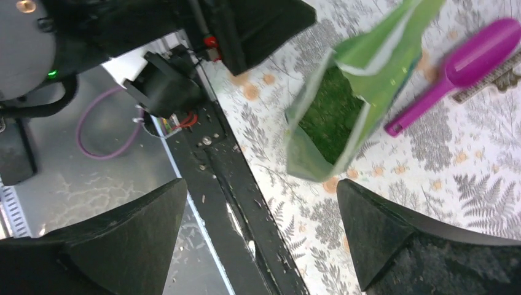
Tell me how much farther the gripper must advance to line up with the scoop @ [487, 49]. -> About 28.0 cm, forward only.
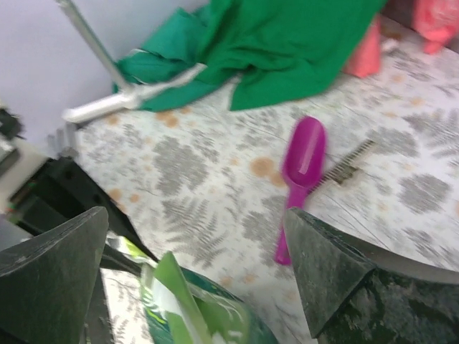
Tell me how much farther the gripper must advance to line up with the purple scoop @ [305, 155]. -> About 24.7 cm, forward only.
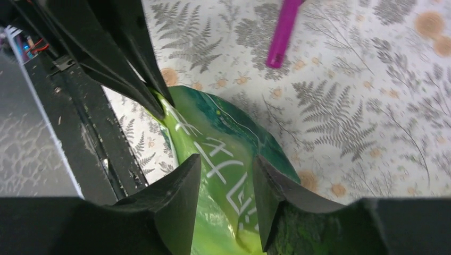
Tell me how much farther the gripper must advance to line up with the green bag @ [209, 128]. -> About 6.5 cm, forward only.
